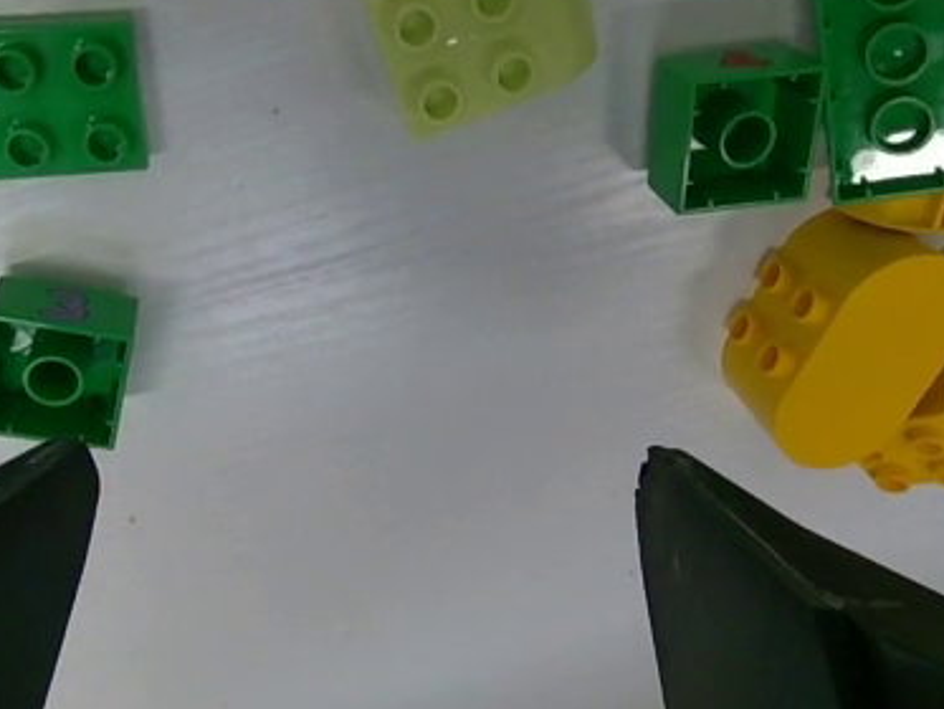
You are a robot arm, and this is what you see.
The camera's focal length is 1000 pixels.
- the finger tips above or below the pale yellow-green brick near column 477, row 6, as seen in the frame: Below
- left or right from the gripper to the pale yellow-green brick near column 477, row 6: Right
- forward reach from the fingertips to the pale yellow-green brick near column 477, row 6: 9.4 centimeters
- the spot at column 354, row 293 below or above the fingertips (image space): Above
